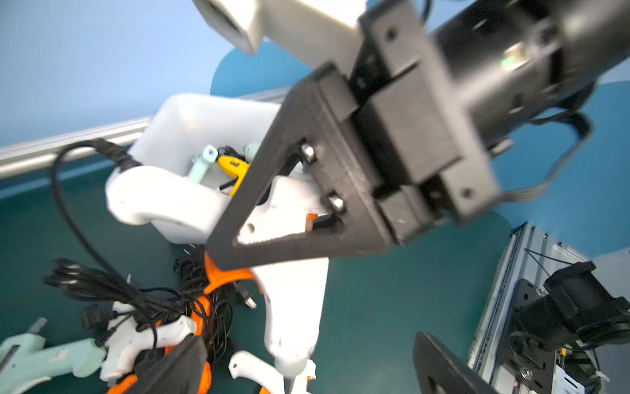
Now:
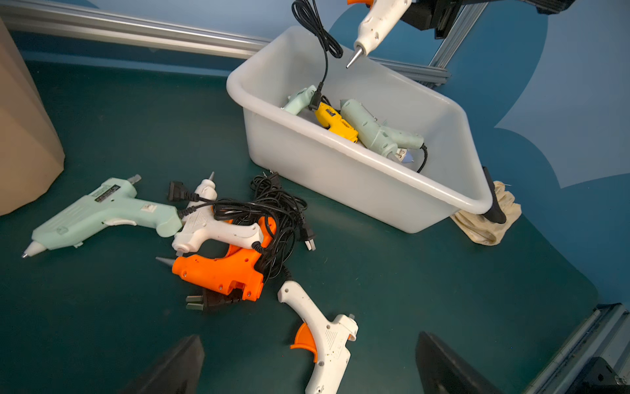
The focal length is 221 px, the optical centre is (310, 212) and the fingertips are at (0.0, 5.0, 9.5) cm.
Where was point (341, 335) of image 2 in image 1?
[299, 382]
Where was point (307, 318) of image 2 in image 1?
[264, 382]
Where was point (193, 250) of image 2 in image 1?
[126, 371]
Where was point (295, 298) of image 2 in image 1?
[246, 369]
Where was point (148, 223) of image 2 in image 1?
[64, 370]
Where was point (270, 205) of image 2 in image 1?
[197, 286]
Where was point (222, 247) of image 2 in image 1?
[160, 350]
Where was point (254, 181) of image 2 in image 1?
[176, 265]
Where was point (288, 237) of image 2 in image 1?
[224, 310]
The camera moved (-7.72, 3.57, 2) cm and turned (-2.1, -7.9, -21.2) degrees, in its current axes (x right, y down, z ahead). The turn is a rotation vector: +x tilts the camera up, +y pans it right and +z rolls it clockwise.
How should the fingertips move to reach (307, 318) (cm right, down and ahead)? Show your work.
Match in image 1: (264, 382)
Lens distortion: small
Corrected for the turn = (264, 382) rotated by (2.1, 7.9, 21.2) degrees = (242, 343)
Disparity in x = 242 - 307 = -65 px
Pixels from centre = 242 - 310 = -68 px
Depth = (focal length * move right - pixels from centre * move ahead) / disparity = (221 * (-7.72) - (-68) * 2) / (-65) = (-1706.12 - (-136)) / (-65) = -1570.12 / (-65) = 24.2 cm
Right of the camera: about -0.3 cm
Down from the camera: about 10.8 cm
Offset = (right, down, depth) - fingertips = (-0.3, 10.8, 24.2) - (0.0, 5.0, 9.5) = (-0.3, 5.8, 14.7) cm
Between the fingers? no
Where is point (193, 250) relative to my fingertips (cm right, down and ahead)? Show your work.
Match in image 1: (126, 371)
Lens distortion: small
Corrected for the turn = (126, 371) rotated by (2.1, 7.9, 21.2) degrees = (138, 281)
Disparity in x = 138 - 193 = -55 px
Pixels from centre = 138 - 310 = -172 px
Depth = (focal length * move right - pixels from centre * move ahead) / disparity = (221 * (-7.72) - (-172) * 2) / (-55) = (-1706.12 - (-344)) / (-55) = -1362.12 / (-55) = 24.8 cm
Right of the camera: about -13.1 cm
Down from the camera: about 3.9 cm
Offset = (right, down, depth) - fingertips = (-13.1, 3.9, 24.8) - (0.0, 5.0, 9.5) = (-13.1, -1.1, 15.3) cm
Between the fingers? no
